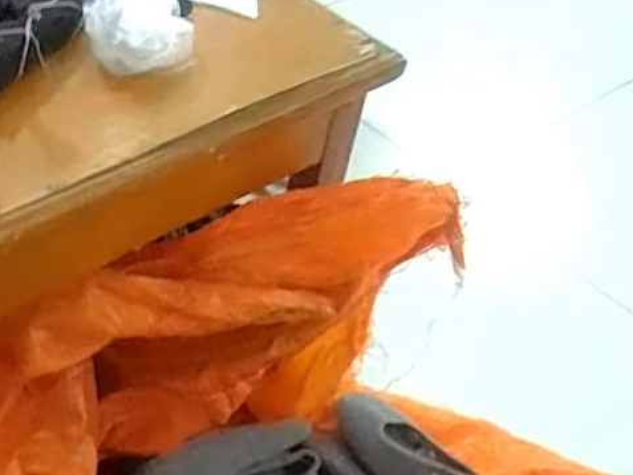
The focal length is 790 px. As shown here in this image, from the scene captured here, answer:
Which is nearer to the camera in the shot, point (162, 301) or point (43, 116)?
point (43, 116)

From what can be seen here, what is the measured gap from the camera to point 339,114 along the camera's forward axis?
2.499 feet

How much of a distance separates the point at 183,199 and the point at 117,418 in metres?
0.322

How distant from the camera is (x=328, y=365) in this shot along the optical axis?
1039 mm

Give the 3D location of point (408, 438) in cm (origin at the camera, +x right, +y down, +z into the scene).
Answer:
(11.0, 26.0, 108.0)

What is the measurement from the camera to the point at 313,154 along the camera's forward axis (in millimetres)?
795

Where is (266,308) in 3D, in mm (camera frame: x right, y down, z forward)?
(-48, 64, 724)

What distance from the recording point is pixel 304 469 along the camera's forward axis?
1.005m

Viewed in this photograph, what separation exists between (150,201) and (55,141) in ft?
0.311

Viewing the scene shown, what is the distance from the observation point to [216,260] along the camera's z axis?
0.744m

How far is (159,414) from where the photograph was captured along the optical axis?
86.0cm

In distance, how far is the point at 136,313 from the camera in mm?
695

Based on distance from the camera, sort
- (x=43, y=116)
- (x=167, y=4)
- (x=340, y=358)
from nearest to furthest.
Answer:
(x=43, y=116)
(x=167, y=4)
(x=340, y=358)

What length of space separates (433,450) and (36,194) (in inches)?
26.82

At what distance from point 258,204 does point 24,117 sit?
0.233 metres

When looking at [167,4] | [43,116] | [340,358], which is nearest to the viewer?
[43,116]

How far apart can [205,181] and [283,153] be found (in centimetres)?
9.2

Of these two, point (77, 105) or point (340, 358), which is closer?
point (77, 105)

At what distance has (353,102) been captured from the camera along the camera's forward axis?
0.756m

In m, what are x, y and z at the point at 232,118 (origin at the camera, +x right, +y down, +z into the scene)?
(-0.071, -0.099, 0.659)

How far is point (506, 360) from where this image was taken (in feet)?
5.023

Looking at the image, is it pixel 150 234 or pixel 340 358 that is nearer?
pixel 150 234

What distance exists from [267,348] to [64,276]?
0.875ft
